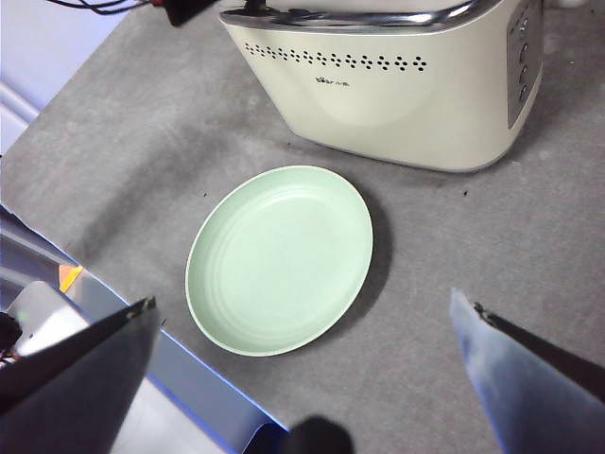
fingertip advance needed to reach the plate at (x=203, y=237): 304 millimeters
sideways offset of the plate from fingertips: left by 113 millimeters
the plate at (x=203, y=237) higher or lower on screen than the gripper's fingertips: higher
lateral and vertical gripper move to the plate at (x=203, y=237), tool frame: left by 113 millimeters, then down by 104 millimeters
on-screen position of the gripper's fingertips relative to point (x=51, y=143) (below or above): below
